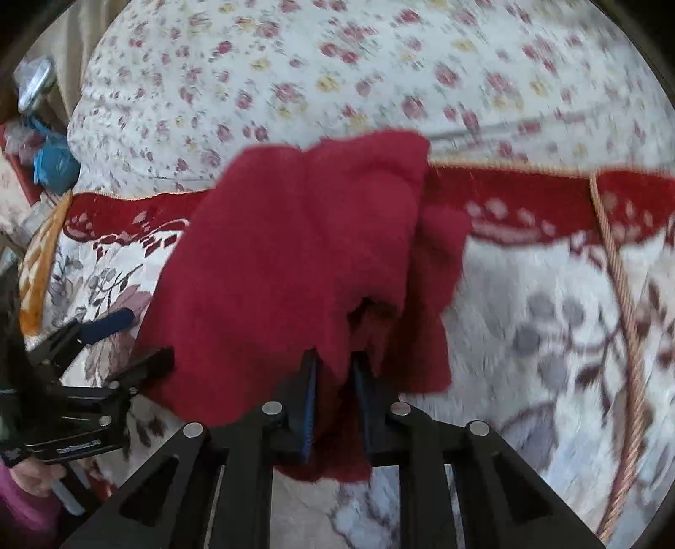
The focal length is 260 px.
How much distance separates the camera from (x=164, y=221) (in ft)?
1.110

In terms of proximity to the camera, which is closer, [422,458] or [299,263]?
[422,458]

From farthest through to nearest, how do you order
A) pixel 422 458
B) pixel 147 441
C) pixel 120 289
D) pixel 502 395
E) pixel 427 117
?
pixel 120 289 > pixel 427 117 > pixel 147 441 > pixel 502 395 > pixel 422 458

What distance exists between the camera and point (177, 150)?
1.113 feet

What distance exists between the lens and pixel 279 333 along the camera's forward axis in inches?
5.19

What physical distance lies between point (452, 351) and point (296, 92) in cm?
32.7

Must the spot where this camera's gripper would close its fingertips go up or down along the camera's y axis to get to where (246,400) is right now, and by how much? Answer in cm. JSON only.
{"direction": "down", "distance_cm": 2.1}

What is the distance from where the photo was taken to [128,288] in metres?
0.255

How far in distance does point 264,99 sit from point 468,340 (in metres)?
0.355

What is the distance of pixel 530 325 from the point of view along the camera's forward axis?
13.8 centimetres

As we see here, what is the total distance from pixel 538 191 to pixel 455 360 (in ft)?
0.754

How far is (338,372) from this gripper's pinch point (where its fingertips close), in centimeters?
2.4

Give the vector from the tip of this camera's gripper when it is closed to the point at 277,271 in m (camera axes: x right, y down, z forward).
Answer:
(-0.033, -0.047, 0.017)

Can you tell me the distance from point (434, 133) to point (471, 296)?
201 mm

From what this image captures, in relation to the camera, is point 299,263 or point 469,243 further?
point 469,243

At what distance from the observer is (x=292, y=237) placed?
15.3 centimetres

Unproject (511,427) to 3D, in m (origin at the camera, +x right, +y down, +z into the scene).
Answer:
(0.102, 0.078, 0.107)

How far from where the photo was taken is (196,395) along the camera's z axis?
133 mm

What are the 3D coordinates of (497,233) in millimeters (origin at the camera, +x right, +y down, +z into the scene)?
(144, -50, 190)

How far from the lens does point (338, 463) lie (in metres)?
0.112

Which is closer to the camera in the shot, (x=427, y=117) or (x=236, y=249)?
(x=236, y=249)

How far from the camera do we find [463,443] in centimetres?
6.2

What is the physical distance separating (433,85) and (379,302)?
26.8cm

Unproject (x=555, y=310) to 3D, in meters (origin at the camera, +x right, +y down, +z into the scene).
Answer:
(0.163, 0.014, 0.137)

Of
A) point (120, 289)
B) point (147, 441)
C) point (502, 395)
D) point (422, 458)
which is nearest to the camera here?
point (422, 458)

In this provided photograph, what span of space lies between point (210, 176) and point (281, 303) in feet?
1.122

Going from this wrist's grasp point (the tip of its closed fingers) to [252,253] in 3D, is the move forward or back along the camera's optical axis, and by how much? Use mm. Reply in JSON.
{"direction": "forward", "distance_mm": 28}
